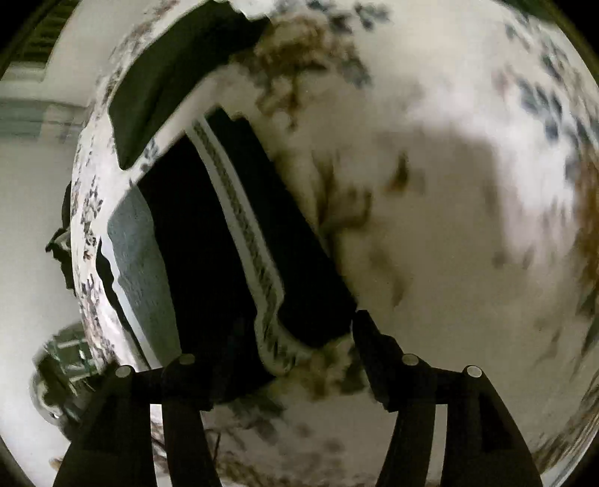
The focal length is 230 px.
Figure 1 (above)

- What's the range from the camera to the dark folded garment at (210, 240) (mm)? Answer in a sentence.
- I'd say 140 millimetres.
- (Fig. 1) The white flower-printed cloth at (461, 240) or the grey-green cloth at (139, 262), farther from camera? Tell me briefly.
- Looks like the grey-green cloth.
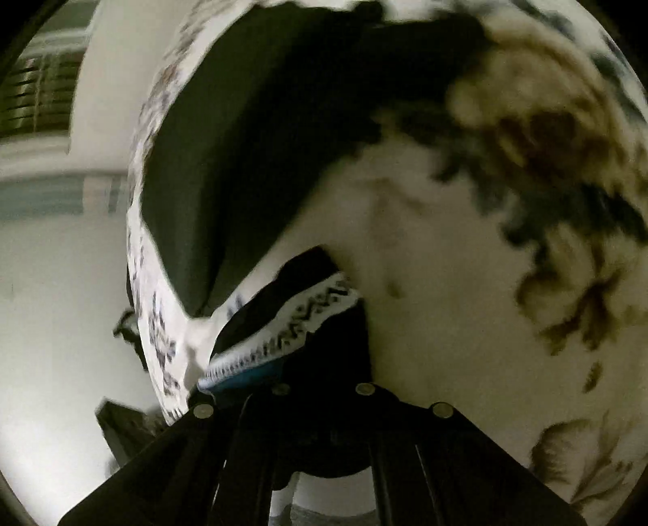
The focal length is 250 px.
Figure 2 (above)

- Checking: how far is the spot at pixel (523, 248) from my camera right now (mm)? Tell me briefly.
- Roughly 70 millimetres.
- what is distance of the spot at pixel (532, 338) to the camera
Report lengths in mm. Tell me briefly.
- Looks like 71 millimetres.
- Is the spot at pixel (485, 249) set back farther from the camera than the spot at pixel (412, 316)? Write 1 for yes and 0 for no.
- 0
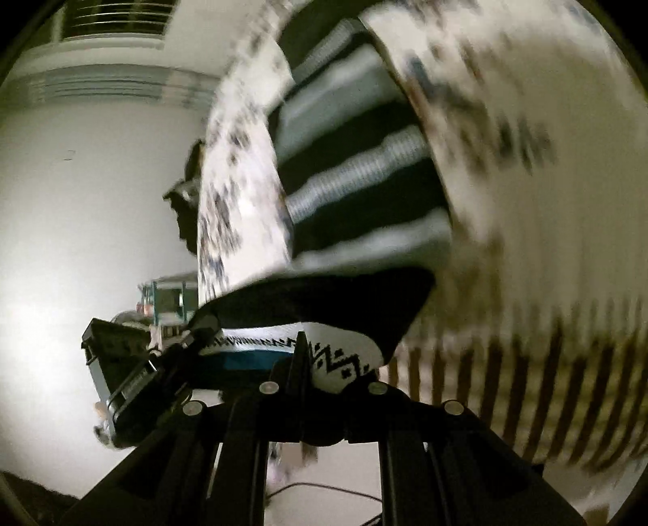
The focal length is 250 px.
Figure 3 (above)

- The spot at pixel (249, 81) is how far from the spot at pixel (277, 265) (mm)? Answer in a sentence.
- They're about 519 millimetres apart.
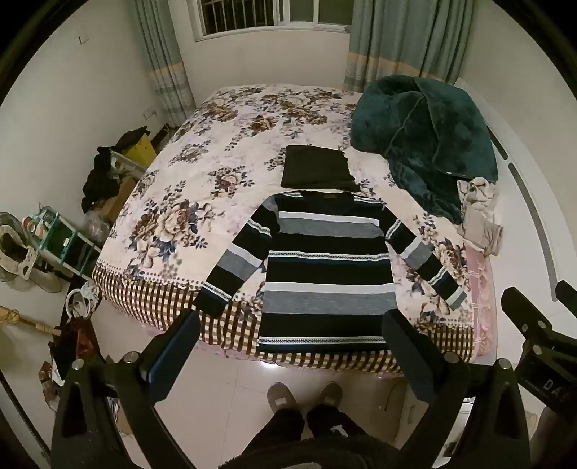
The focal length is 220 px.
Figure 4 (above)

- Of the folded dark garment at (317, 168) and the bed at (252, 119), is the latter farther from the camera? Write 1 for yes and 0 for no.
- 1
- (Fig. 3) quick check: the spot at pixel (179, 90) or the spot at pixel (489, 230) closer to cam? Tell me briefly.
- The spot at pixel (489, 230), it seems.
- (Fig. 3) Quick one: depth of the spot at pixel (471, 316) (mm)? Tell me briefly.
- Maybe 211 millimetres.
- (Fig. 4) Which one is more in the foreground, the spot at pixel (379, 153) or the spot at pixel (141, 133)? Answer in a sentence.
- It's the spot at pixel (379, 153).
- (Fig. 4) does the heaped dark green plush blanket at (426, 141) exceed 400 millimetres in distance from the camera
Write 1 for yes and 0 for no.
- 1
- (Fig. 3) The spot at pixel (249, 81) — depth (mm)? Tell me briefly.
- Estimated at 503 millimetres.
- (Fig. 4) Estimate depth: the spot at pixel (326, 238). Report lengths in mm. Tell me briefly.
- Approximately 771 millimetres.
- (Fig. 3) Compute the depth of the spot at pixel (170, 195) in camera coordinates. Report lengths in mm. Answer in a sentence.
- The spot at pixel (170, 195) sits about 1474 millimetres away.
